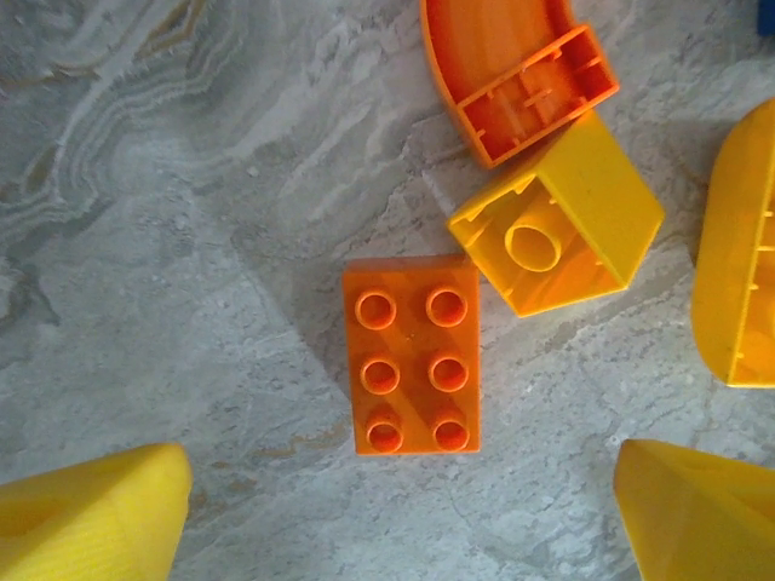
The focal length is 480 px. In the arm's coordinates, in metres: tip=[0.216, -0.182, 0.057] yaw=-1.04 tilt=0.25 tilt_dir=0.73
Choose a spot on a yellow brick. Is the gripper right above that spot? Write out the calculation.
Yellow brick: pixel (557, 218)
Going straight down, the gripper lands at: (405, 413)
Offset right in the picture ~ 0.033 m
Offset up in the picture ~ 0.048 m
Picture right, in the arm's axes = (cos(yaw), sin(yaw)) = (cos(-1.04), sin(-1.04)) = (0.506, -0.862)
Picture up, in the arm's axes = (-sin(yaw), cos(yaw)) = (0.862, 0.506)
Move = offset right * picture right + offset up * picture up = 0.033 * (0.506, -0.862) + 0.048 * (0.862, 0.506) = (0.058, -0.004) m
New position = tip + move = (0.216, -0.182) + (0.058, -0.004) = (0.274, -0.186) m
Distance to move = sqrt(0.058**2 + (-0.004)**2) = 0.058 m
Lined up (within 0.02 m)? 0.058 >= 0.02, so no
